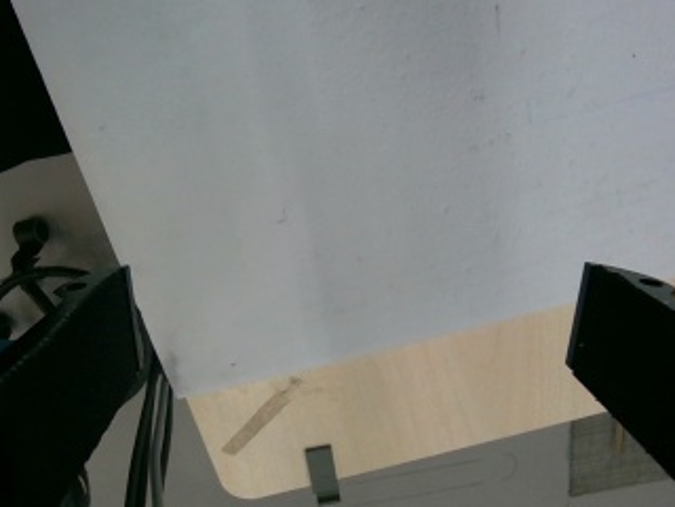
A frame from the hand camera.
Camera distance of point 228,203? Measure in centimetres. 25.9 centimetres.
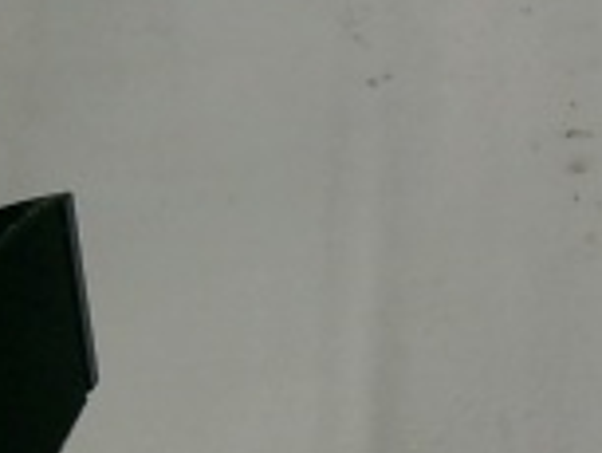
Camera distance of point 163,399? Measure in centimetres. 26.4 centimetres.
